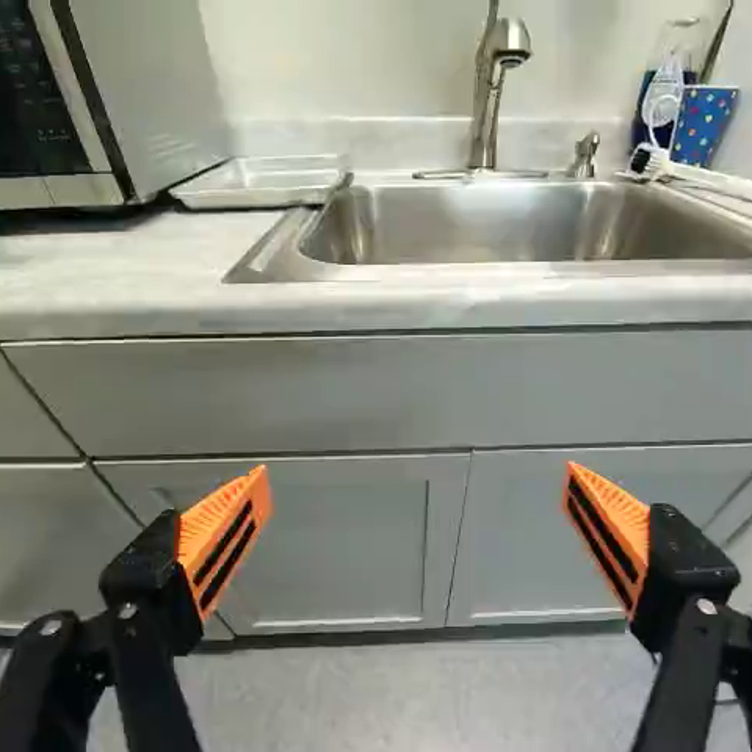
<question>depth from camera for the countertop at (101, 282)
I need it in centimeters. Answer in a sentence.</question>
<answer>From the lens, the countertop at (101, 282) is about 34 centimeters away.</answer>
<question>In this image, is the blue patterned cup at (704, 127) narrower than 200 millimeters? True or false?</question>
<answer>true</answer>
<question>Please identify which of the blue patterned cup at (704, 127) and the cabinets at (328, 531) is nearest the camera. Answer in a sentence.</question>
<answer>Between the blue patterned cup at (704, 127) and the cabinets at (328, 531), the lens is nearest to the cabinets.</answer>
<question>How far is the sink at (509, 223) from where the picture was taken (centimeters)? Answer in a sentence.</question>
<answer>The range from the camera to the sink at (509, 223) is 72 centimeters.</answer>
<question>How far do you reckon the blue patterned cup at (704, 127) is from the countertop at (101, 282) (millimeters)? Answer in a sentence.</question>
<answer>The distance of the blue patterned cup at (704, 127) from the countertop at (101, 282) is about 898 millimeters.</answer>
